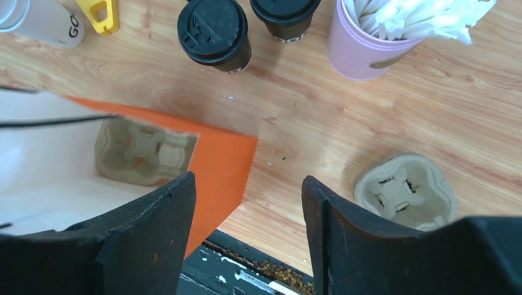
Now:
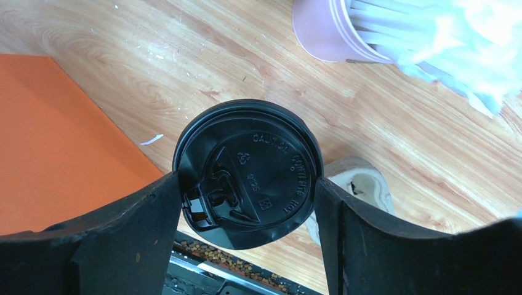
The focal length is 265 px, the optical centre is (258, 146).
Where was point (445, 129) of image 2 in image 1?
[500, 123]
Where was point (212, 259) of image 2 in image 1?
[282, 280]
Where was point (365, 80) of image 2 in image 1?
[399, 90]
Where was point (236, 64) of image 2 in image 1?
[287, 94]
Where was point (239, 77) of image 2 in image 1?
[290, 103]
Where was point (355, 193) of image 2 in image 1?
[413, 191]
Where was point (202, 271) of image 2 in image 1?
[274, 291]
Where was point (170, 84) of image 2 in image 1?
[239, 116]
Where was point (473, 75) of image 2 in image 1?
[431, 15]
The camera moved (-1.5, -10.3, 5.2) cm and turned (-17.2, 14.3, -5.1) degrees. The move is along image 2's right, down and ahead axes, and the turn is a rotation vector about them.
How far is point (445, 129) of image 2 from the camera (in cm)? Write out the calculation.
Match in image 1: (500, 123)
Lens distortion: small
Without the rotation = (500, 123) rotated by (17.2, -14.3, 5.1) degrees = (413, 66)
Shift in y = 66 − 129 = -63 px
Pixels from centre = 66 − 146 = -80 px
Depth = (focal length × move down − pixels from centre × move ahead) / shift = (265 × (-10.3) − (-80) × 5.2) / (-63) = (-2729.5 − (-416)) / (-63) = -2313.5 / (-63) = 36.7 cm
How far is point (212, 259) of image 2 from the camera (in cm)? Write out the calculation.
Match in image 1: (282, 280)
Lens distortion: small
Without the rotation = (282, 280) rotated by (17.2, -14.3, 5.1) degrees = (208, 190)
Shift in y = 190 − 259 = -69 px
Pixels from centre = 190 − 146 = 44 px
Depth = (focal length × move down − pixels from centre × move ahead) / shift = (265 × (-10.3) − 44 × 5.2) / (-69) = (-2729.5 − 228.8) / (-69) = -2958.3 / (-69) = 42.9 cm
